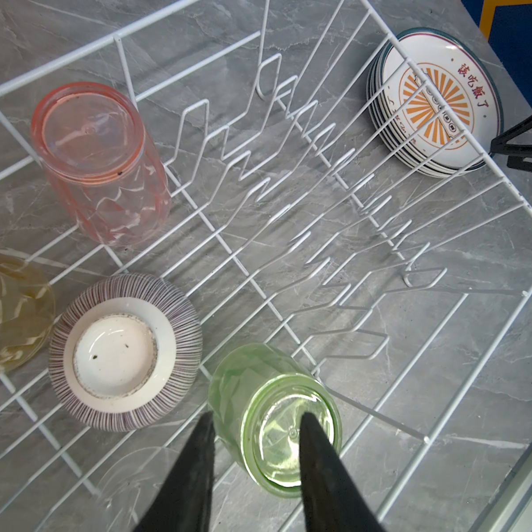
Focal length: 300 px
Moving the pink tumbler at [92, 141] only sideways to close the gap with the green tumbler at [264, 390], does it go left or right?
right
If the photo were mistakenly rotated 180 degrees and then flipped left-to-right, which side of centre would the pink tumbler at [92, 141] be on, left or right?
left
